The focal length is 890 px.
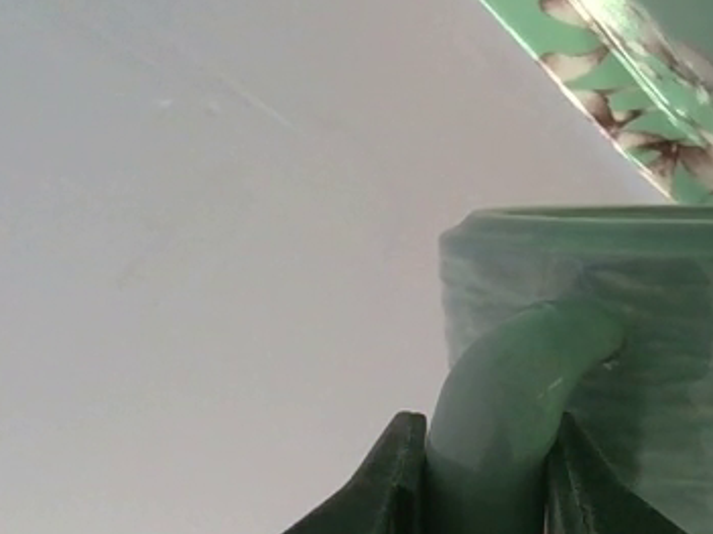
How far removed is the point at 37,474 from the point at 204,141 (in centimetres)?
14.5

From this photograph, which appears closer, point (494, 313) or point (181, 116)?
point (494, 313)

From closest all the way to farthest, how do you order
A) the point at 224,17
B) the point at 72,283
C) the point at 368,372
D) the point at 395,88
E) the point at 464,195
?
the point at 224,17
the point at 72,283
the point at 395,88
the point at 464,195
the point at 368,372

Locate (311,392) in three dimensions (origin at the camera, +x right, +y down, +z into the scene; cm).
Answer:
(-1.9, 5.8, 41.1)

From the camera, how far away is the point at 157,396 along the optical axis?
358 millimetres

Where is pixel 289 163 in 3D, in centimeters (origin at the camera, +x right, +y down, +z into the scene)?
(-2.3, -3.7, 32.7)

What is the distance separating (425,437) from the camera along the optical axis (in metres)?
0.121

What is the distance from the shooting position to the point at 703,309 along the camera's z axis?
0.134m

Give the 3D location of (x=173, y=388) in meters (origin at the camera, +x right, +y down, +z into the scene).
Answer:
(-0.070, 0.049, 0.360)

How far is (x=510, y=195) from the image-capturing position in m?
0.406

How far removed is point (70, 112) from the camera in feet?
0.899

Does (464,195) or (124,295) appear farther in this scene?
(464,195)

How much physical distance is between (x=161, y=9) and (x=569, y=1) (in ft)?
0.383

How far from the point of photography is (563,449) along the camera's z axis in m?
0.116

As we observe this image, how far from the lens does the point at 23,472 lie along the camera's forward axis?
0.343 meters

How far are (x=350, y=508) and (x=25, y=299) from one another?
8.98 inches

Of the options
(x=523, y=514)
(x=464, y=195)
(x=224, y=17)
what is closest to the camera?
(x=523, y=514)

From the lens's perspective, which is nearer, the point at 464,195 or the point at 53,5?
the point at 53,5

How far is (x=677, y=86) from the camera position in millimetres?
224

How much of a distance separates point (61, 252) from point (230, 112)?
7.0cm

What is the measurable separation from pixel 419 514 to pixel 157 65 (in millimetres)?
206

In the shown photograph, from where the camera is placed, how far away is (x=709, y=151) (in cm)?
25.0
